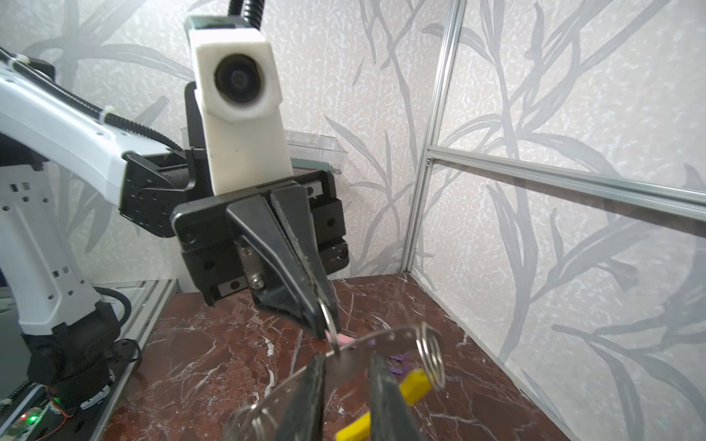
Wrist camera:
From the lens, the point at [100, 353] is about 378 mm away.
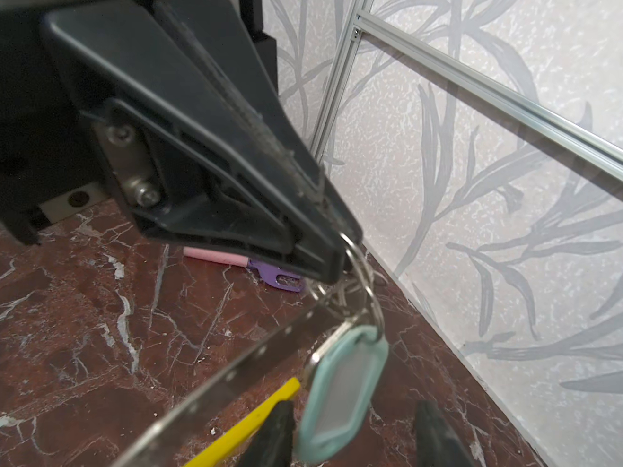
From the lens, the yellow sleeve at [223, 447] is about 96 mm away.
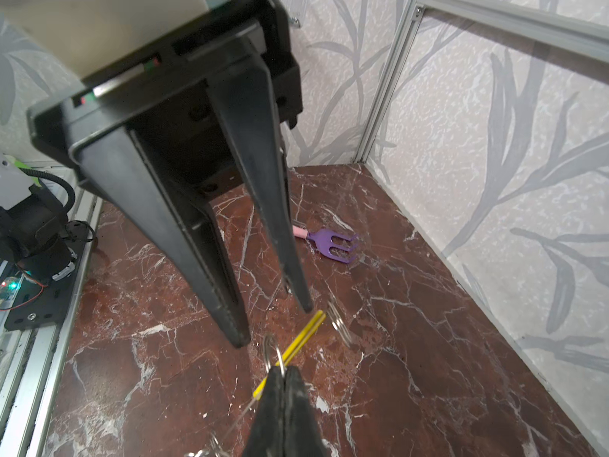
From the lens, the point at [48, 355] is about 323 mm away.
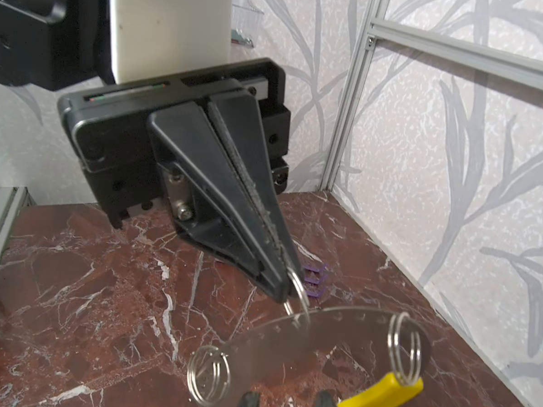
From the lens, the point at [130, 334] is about 427 mm away.
